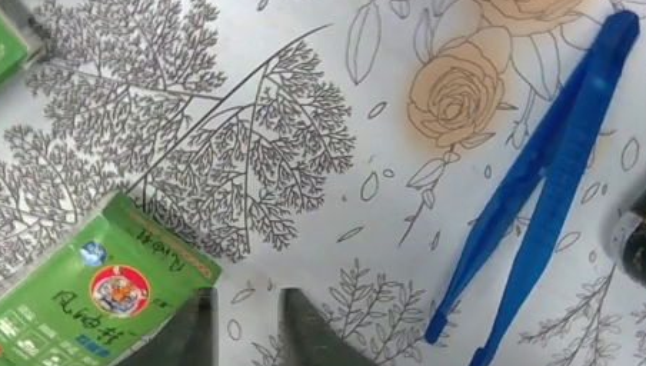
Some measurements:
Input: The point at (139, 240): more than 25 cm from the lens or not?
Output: no
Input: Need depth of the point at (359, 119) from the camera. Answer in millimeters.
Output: approx. 174 mm
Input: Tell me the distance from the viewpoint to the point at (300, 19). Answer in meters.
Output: approx. 0.162 m
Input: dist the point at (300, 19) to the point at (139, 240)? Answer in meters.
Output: approx. 0.070 m
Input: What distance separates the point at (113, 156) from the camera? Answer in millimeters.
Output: approx. 162 mm
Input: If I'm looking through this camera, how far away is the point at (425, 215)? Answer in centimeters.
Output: approx. 18.8 cm
